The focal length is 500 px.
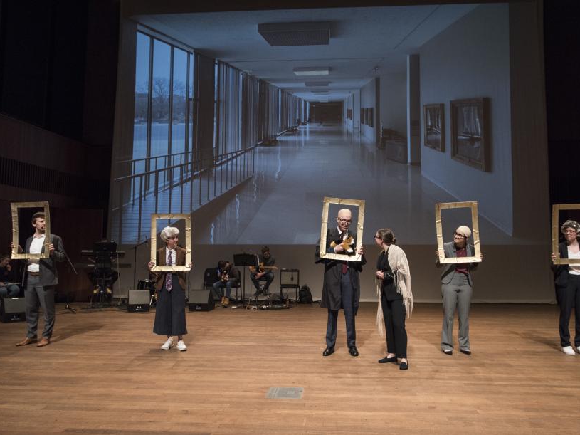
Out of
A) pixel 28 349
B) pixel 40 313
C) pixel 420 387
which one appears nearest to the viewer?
pixel 420 387

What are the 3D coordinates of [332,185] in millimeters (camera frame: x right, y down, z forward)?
(759, -568, 8884)

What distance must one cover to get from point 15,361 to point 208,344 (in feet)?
5.94

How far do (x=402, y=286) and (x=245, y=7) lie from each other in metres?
5.96

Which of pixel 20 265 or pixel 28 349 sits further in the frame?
pixel 20 265

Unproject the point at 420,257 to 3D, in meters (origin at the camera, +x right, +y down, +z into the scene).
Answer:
(2.19, 0.67, 8.35)

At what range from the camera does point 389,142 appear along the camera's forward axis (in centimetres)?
912

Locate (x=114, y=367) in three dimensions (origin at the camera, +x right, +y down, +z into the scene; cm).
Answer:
(-156, 134, 452)

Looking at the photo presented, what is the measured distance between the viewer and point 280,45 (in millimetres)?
8982

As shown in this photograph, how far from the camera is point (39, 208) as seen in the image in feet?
28.5

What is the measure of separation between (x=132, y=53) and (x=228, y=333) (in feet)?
18.5

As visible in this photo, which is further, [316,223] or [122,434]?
[316,223]

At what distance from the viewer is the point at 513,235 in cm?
798

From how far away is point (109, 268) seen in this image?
799 cm

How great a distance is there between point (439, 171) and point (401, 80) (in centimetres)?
189

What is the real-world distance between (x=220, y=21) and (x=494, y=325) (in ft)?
21.4

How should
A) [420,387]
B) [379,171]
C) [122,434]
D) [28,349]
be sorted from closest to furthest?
[122,434], [420,387], [28,349], [379,171]

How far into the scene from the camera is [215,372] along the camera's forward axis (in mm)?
4363

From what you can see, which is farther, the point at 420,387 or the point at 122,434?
the point at 420,387

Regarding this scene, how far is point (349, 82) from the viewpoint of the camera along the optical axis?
1016cm

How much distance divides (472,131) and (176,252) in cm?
553

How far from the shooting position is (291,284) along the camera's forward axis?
27.0 ft

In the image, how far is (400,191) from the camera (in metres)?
8.62
